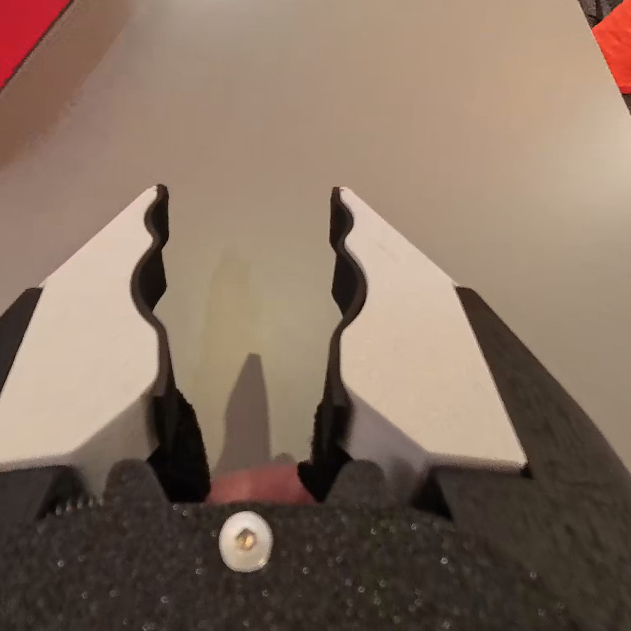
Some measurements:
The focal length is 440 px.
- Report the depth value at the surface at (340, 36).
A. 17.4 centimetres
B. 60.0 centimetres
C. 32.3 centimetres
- C
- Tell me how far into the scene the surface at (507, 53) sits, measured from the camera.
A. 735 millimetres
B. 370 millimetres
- B
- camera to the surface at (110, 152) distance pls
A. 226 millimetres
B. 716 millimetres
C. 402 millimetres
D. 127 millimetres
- A
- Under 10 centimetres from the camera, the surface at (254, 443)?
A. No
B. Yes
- A
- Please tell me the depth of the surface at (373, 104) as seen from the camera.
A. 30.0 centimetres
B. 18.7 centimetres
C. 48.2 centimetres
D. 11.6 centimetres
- A
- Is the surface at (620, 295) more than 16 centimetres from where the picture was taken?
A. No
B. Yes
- B
